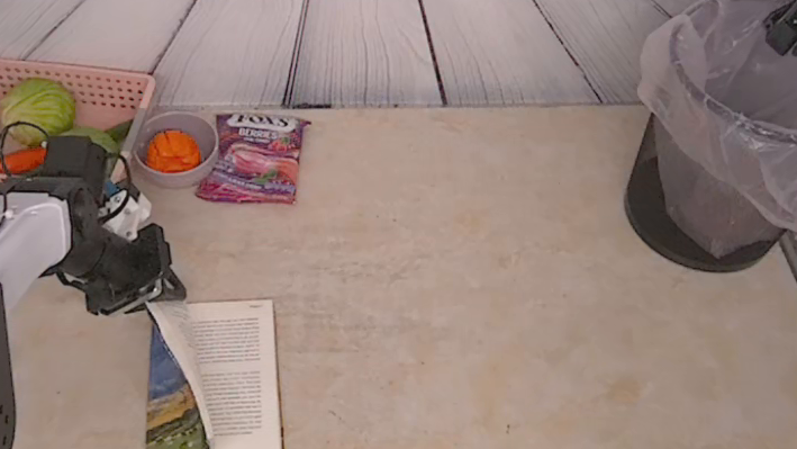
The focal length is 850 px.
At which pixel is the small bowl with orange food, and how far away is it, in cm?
(163, 151), 110.1 cm
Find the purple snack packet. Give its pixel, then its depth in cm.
(255, 160), 114.7 cm
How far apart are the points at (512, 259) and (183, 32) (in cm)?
53.1
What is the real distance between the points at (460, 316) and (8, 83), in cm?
70.8
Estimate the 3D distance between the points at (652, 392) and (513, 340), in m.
0.159
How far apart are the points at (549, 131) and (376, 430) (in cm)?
52.9
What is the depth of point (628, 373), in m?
0.967
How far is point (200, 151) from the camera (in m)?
1.139
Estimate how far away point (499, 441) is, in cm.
91.7
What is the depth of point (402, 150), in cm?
119.2
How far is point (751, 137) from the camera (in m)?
0.851
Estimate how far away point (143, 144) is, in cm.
111.4
